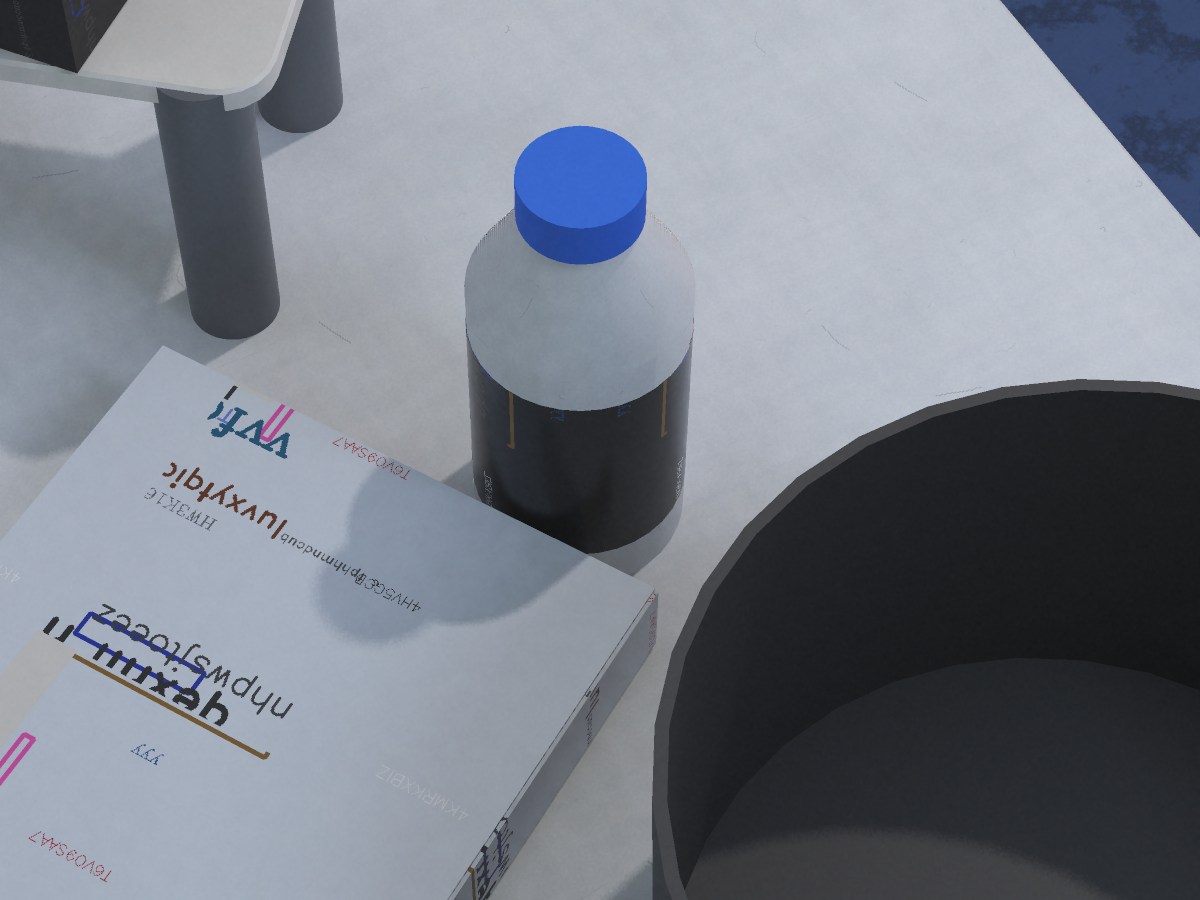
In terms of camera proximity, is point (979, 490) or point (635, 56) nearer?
point (979, 490)

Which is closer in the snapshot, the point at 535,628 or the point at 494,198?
the point at 535,628

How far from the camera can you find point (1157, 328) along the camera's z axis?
79.0cm

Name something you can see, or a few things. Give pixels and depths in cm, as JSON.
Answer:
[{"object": "bottle", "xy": [582, 352], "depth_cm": 66.4}]

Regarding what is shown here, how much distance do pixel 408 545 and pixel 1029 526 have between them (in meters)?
0.153

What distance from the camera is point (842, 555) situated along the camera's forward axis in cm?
65.6

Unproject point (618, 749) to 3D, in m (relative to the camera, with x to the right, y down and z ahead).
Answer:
(0.005, 0.074, 0.715)

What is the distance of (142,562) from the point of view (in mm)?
712

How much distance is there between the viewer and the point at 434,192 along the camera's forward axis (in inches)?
32.09

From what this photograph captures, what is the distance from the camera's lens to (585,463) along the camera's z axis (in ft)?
2.283

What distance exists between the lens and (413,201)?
0.813m

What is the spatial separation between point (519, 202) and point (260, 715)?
140 millimetres

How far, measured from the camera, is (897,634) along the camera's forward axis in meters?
0.701

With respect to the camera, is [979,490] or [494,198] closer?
[979,490]

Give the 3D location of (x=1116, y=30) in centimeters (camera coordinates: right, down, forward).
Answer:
(33.7, -27.4, 188.5)

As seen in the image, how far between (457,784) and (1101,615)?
16.3 cm

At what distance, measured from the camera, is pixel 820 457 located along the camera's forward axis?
76.5 cm

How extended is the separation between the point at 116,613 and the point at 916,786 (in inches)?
7.85
